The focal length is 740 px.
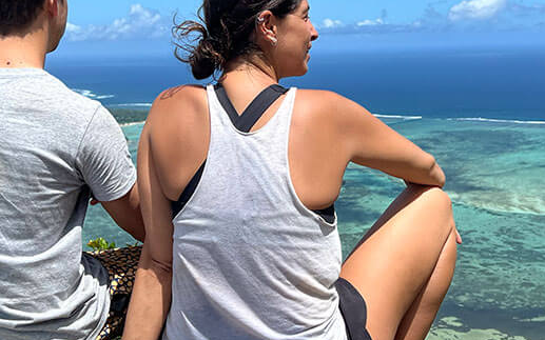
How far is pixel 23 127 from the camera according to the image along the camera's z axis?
3093mm

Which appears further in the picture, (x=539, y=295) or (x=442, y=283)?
(x=539, y=295)

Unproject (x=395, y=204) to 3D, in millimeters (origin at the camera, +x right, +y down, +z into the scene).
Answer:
(653, 182, 3924)

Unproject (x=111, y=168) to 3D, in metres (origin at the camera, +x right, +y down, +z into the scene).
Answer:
(-0.71, -0.01, 3.25)

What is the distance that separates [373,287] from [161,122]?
1302 millimetres

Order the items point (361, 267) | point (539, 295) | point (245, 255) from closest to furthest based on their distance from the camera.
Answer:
1. point (245, 255)
2. point (361, 267)
3. point (539, 295)

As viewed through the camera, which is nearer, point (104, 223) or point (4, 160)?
point (4, 160)

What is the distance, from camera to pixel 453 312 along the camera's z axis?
30077mm

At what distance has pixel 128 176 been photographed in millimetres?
3323

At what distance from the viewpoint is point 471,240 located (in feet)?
126

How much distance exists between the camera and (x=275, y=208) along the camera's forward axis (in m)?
2.94

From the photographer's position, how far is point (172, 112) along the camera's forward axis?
3066 mm

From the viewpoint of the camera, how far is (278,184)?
2930 millimetres

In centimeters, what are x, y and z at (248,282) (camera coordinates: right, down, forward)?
(-10, 45, 299)

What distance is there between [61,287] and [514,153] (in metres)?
62.6

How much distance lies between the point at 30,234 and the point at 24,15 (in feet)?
3.18

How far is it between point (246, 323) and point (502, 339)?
85.4ft

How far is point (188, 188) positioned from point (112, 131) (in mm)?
473

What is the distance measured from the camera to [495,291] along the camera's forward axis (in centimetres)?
3200

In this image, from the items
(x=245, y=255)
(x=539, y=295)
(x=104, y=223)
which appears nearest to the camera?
(x=245, y=255)

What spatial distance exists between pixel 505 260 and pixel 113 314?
34.0 m

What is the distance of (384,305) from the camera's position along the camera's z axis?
355 centimetres
